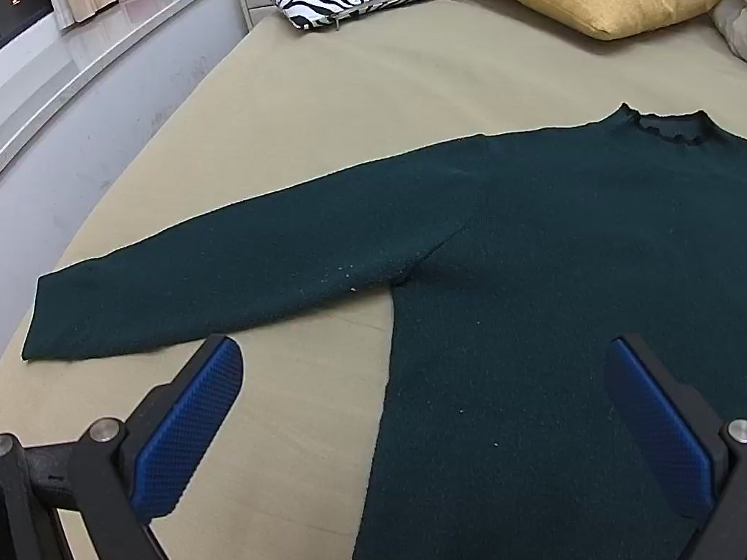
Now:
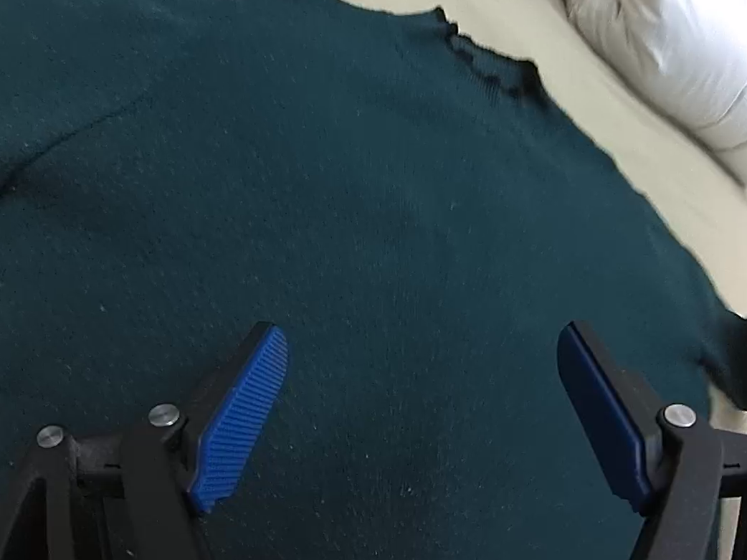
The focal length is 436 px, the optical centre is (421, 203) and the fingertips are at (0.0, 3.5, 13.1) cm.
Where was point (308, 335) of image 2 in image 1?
[592, 318]
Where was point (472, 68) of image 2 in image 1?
[661, 136]
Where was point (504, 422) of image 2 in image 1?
[728, 358]
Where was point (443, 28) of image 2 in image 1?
[631, 117]
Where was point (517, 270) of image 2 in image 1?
[724, 260]
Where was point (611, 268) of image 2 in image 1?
out of view
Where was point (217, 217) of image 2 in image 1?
[532, 268]
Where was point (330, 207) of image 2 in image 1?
[593, 250]
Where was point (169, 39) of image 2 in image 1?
[471, 186]
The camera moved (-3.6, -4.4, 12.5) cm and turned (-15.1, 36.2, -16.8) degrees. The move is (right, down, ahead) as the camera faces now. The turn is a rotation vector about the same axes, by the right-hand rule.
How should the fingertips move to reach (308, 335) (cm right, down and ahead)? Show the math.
Same point in image 1: (592, 318)
Lens distortion: significant, but it mostly cancels in the depth
Corrected for the turn = (592, 318) rotated by (15.1, -36.2, 16.8) degrees = (286, 199)
Parallax in y = 199 - 335 = -136 px
Pixels from centre = 199 - 203 = -4 px
Depth = (focal length × move down - pixels from centre × move ahead) / parallax = (436 × (-4.4) - (-4) × 12.5) / (-136) = (-1918.4 - (-50)) / (-136) = -1868.4 / (-136) = 13.7 cm
Right of the camera ≈ -3.8 cm
Down from the camera ≈ 4.4 cm
From the fingertips = (right, down, depth) - fingertips = (-3.8, 4.4, 13.7) - (0.0, 3.5, 13.1) = (-3.8, 0.9, 0.6) cm
Between the fingers? maybe
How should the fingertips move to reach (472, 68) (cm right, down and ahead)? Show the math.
Same point in image 1: (661, 136)
Lens distortion: too large to triangulate
Depth ≈ 29.7 cm
Right of the camera ≈ 3.6 cm
Down from the camera ≈ -9.6 cm
From the fingertips = (right, down, depth) - fingertips = (3.6, -9.6, 29.7) - (0.0, 3.5, 13.1) = (3.6, -13.1, 16.6) cm
Between the fingers? no
